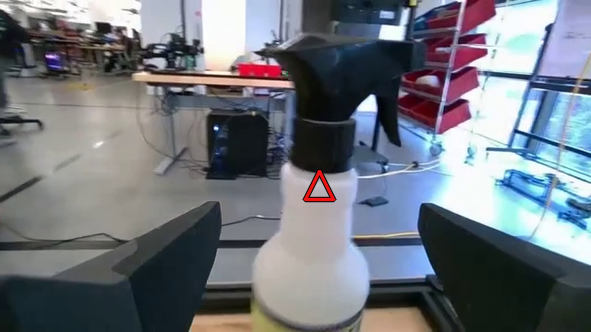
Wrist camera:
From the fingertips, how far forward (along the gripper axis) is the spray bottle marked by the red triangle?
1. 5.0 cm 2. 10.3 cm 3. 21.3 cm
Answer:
1
